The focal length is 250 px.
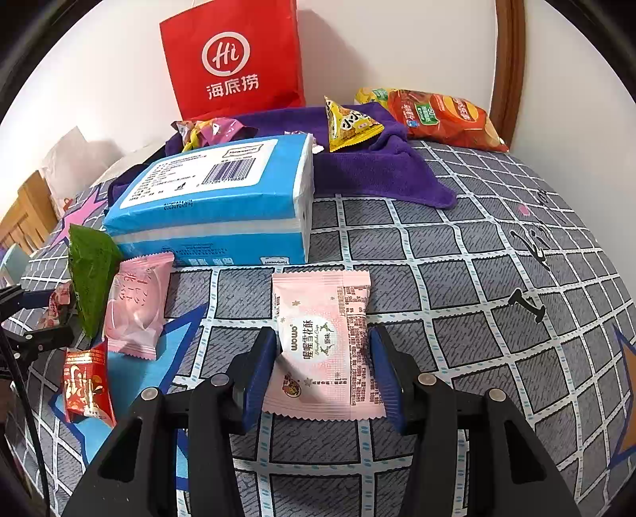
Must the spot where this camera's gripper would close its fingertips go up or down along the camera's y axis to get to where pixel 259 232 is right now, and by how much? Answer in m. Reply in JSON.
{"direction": "up", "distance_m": 0.058}

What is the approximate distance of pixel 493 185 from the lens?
21.8 cm

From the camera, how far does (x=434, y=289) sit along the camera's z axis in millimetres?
137

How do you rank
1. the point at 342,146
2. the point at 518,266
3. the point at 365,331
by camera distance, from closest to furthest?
the point at 365,331 → the point at 518,266 → the point at 342,146

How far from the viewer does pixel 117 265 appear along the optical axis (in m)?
0.144

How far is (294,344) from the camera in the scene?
4.26 inches

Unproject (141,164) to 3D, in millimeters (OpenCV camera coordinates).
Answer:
(-236, -138, 230)

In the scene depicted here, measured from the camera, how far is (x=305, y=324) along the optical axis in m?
0.113

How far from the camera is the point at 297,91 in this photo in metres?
0.324

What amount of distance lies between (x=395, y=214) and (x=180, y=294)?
0.170 metres

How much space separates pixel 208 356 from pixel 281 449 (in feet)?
0.209

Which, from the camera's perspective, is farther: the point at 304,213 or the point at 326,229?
the point at 326,229

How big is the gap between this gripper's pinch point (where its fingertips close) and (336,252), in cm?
5.8

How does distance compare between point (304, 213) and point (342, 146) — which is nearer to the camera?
point (304, 213)

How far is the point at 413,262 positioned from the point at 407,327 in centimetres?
4.8

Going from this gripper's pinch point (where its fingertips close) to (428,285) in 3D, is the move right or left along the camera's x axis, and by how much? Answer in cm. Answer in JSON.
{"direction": "right", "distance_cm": 6.3}

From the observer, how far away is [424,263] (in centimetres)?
15.0

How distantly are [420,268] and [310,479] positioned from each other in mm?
133

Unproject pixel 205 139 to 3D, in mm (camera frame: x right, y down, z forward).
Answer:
(-118, -131, 199)

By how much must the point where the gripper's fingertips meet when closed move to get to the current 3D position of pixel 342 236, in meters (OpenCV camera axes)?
(0.013, -0.060, 0.041)

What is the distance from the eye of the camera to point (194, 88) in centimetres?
29.1

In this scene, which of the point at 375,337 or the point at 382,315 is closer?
the point at 375,337

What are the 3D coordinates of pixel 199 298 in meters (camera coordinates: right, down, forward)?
(-0.079, 0.018, 0.142)

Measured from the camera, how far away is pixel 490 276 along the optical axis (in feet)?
0.451

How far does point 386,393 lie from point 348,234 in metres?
0.118

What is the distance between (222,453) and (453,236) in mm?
186

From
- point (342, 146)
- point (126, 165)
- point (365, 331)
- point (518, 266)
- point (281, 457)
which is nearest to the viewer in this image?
point (281, 457)
